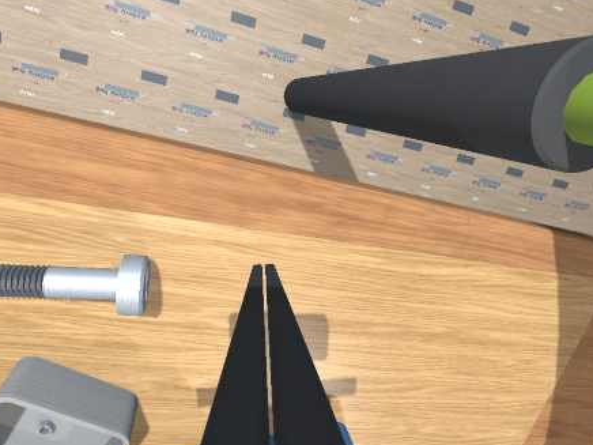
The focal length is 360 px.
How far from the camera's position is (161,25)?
827mm

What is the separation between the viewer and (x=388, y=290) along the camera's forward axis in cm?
29.6

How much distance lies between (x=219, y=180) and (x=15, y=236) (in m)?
0.134

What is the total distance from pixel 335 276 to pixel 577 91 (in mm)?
197

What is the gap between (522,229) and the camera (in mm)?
308

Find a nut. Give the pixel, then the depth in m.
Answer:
(42, 426), 0.252 m

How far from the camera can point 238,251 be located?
0.829 ft

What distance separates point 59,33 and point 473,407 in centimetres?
103.5

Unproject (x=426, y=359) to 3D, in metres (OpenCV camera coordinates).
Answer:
(0.111, 0.120, 0.332)

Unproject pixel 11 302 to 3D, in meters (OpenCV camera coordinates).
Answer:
(-0.192, 0.054, 0.224)

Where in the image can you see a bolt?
[45,282]

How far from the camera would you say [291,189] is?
0.248 m

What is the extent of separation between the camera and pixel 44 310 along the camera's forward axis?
23.2 centimetres

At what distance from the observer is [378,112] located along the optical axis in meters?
0.459

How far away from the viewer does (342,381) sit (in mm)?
318
